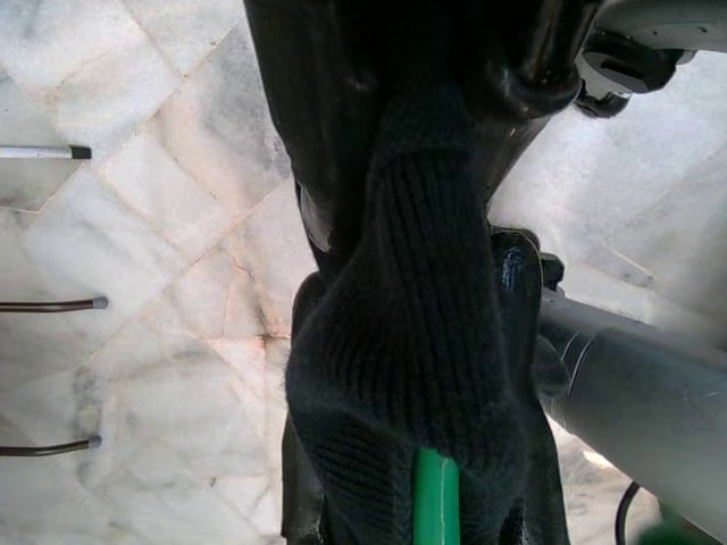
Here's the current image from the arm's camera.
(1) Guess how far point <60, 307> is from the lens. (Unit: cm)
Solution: Its depth is about 87.5 centimeters.
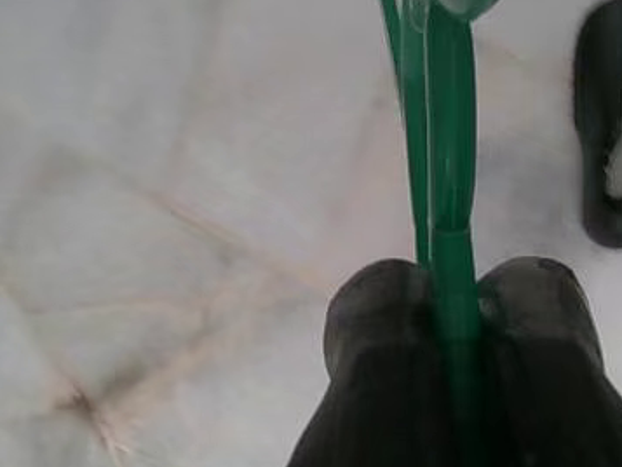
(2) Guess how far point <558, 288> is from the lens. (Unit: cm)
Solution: Its depth is about 8.2 centimeters.
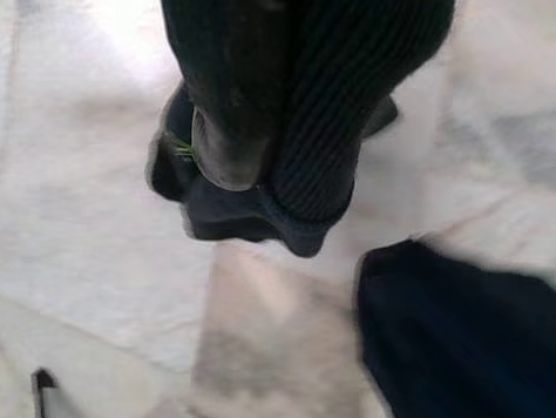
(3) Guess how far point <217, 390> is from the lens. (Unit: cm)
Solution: Its depth is about 68.0 centimeters.
